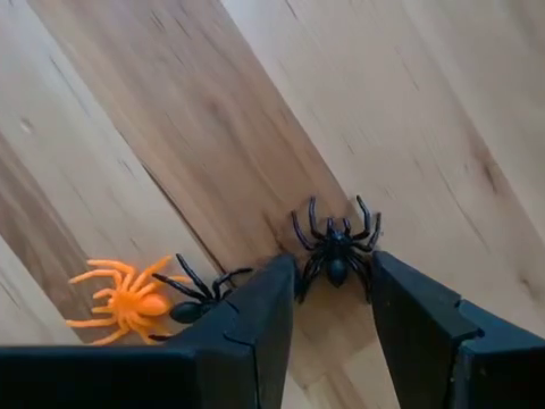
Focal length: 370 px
1. After trading the spots of the black spider at pixel (335, 247) and the orange spider at pixel (125, 301), which way would the black spider at pixel (335, 247) have moved in the picture, right or left?
left
2. With the camera looking straight north, which compass direction, west or east, leads from the orange spider at pixel (125, 301) toward the black spider at pixel (335, 247)?
east
